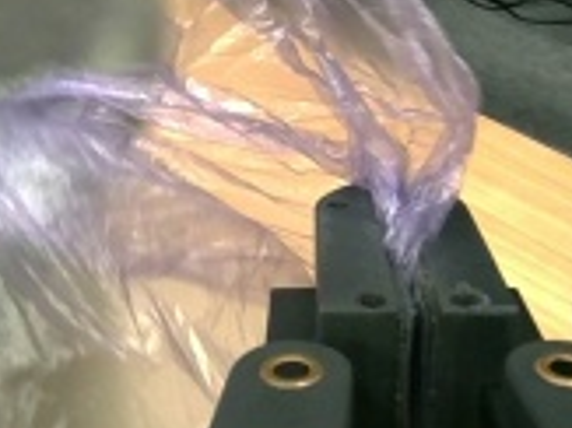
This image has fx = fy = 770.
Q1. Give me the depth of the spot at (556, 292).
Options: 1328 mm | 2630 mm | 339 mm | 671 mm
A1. 339 mm

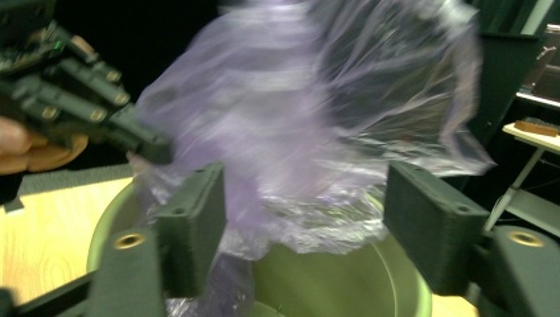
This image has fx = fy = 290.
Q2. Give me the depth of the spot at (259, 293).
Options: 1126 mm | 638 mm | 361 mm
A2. 361 mm

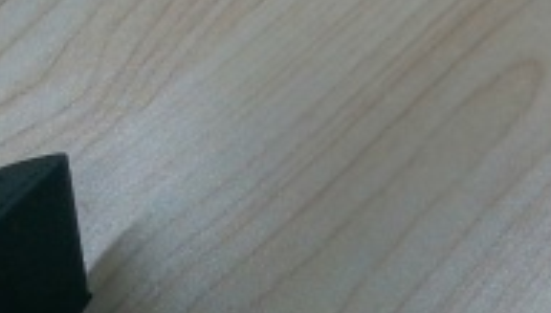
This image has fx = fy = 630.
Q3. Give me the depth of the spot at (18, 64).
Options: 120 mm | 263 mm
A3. 120 mm

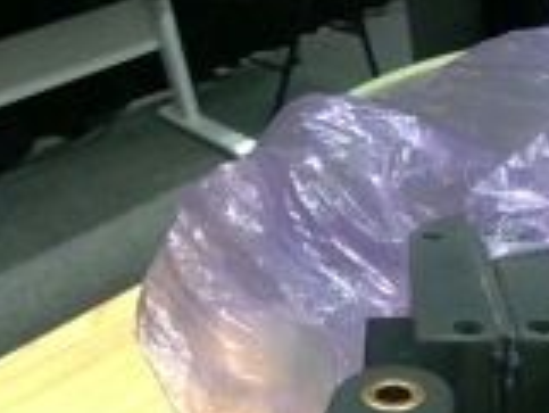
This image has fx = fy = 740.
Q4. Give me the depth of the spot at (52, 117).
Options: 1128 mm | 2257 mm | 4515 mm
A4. 2257 mm

